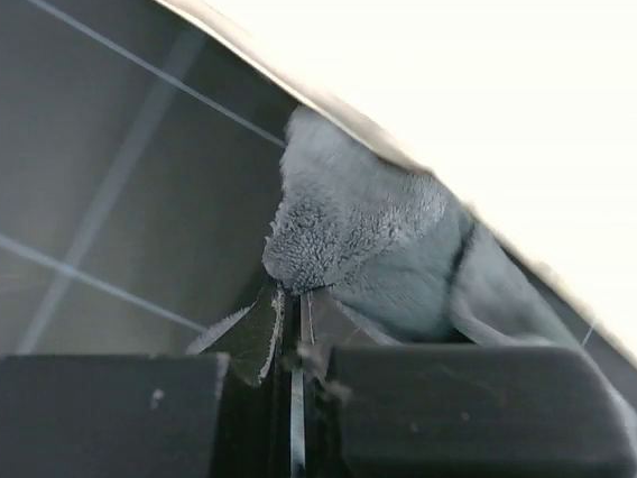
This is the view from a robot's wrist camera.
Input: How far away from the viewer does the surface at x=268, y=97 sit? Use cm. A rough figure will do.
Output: ~23 centimetres.
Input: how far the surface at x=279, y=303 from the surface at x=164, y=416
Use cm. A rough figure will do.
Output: ~8 centimetres.
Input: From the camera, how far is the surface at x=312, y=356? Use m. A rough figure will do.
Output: ~0.08 metres.
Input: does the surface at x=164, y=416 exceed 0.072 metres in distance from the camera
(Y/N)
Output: N.
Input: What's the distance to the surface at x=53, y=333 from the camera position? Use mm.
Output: ~218 millimetres.
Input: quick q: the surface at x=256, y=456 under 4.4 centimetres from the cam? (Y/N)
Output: N.
